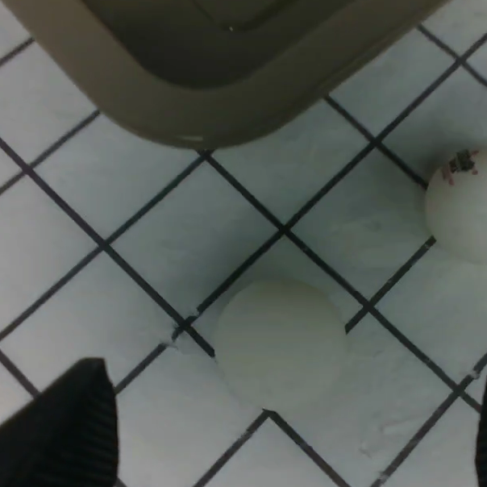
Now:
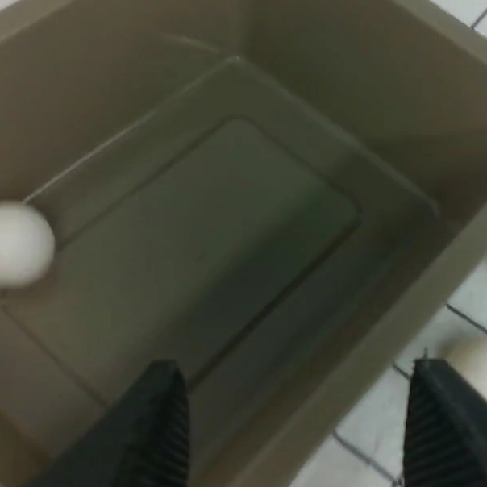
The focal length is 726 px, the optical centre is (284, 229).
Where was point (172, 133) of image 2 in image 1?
out of view
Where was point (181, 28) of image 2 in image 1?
out of view
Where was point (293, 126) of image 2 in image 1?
out of view
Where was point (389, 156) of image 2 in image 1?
out of view
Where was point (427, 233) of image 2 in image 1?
out of view
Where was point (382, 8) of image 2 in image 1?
out of view
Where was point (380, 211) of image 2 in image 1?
out of view
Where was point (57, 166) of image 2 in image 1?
out of view
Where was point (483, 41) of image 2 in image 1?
out of view
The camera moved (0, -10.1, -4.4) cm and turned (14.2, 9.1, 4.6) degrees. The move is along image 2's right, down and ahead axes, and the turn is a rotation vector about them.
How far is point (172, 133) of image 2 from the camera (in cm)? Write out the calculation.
Match in image 1: out of view, so can't triangulate
Estimated depth ~ 41.6 cm
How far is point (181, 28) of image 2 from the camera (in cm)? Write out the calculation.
Match in image 1: out of view, so can't triangulate
Estimated depth ~ 39.6 cm
